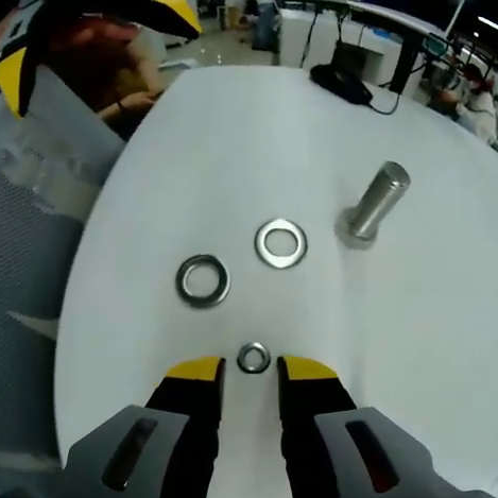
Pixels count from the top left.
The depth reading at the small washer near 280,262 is 6 inches.
